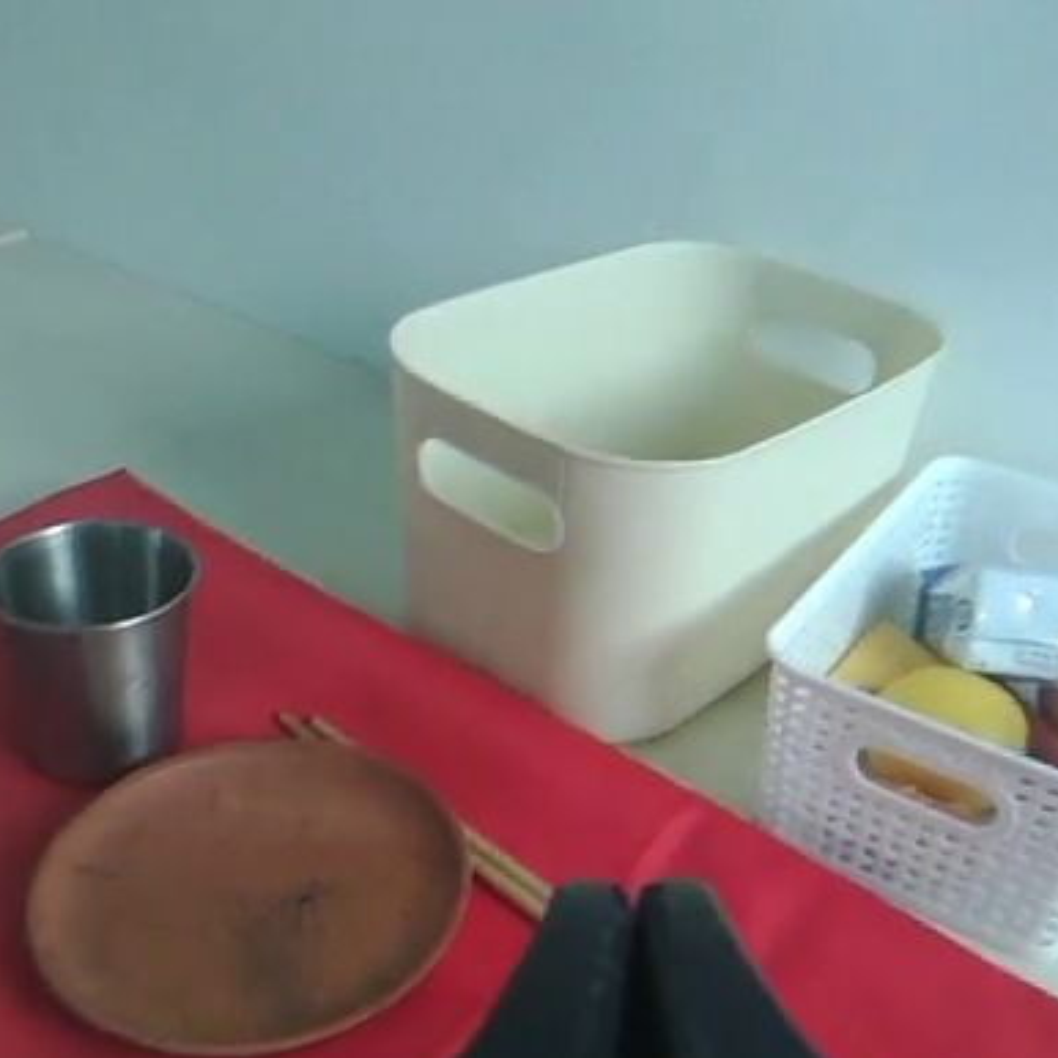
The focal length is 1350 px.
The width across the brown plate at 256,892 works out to 14.6 centimeters.
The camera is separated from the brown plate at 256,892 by 48.4 centimeters.
